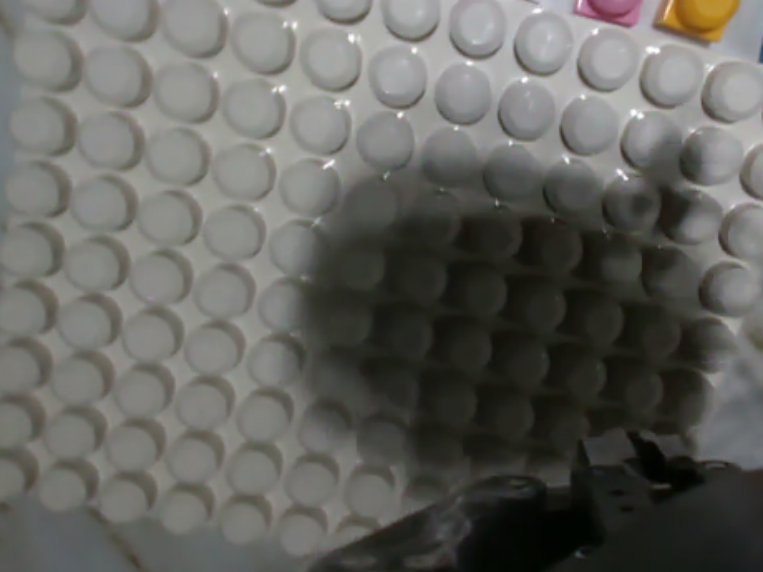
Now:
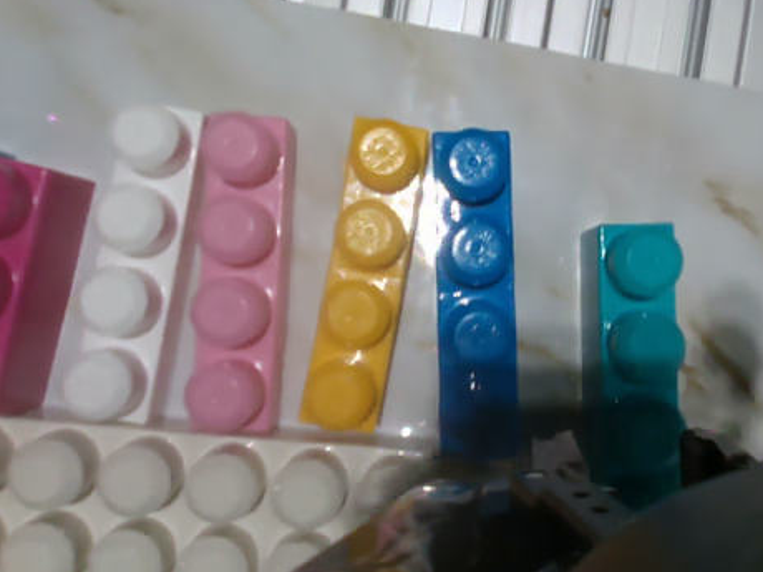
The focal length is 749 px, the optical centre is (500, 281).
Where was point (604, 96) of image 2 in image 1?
out of view
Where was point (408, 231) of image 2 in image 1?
out of view
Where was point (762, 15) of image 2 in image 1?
out of view
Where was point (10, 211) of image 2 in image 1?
out of view
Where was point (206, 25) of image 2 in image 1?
out of view
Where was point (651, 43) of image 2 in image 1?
out of view
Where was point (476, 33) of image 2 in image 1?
out of view
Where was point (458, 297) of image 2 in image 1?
out of view
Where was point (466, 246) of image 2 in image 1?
out of view
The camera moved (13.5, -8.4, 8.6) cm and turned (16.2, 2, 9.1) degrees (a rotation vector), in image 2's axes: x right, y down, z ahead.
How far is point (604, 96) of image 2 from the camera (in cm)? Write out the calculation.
Match in image 1: out of view, so can't triangulate
Depth: about 34.0 cm
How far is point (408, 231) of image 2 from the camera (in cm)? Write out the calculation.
Match in image 1: out of view, so can't triangulate
Depth: about 30.9 cm
